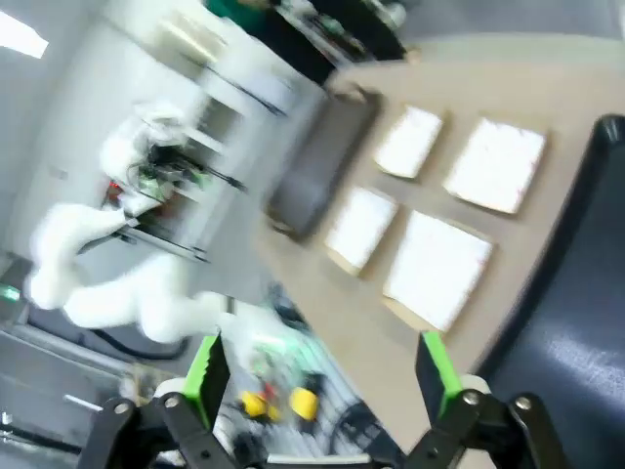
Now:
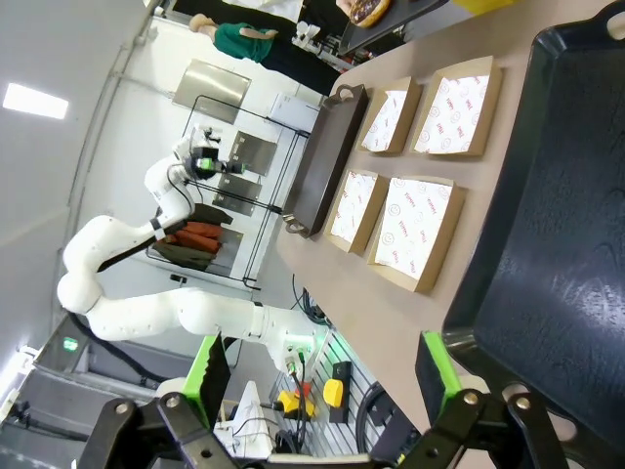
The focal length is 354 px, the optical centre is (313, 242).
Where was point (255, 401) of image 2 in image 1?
hidden
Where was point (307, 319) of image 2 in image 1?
[277, 319]
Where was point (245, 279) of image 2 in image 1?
[194, 249]
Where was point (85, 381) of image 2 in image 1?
[24, 336]
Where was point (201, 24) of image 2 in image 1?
out of view
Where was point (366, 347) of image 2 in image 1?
[364, 378]
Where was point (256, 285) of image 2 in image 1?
[205, 257]
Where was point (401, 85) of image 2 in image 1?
[428, 107]
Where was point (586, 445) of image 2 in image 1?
out of view
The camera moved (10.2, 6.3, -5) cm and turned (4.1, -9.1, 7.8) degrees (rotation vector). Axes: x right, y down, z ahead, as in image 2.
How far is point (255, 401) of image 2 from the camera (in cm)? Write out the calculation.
Match in image 1: hidden, so can't triangulate
Depth ≈ 109.3 cm
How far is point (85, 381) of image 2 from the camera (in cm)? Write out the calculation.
Match in image 1: (24, 336)
Lens distortion: too large to triangulate
Depth ≈ 308.7 cm
